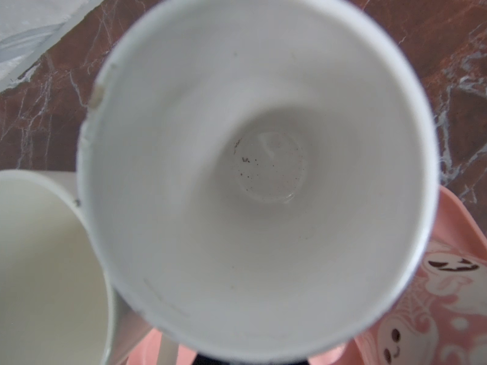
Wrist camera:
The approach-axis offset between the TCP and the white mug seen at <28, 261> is 1.0 cm.
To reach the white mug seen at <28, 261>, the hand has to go left.
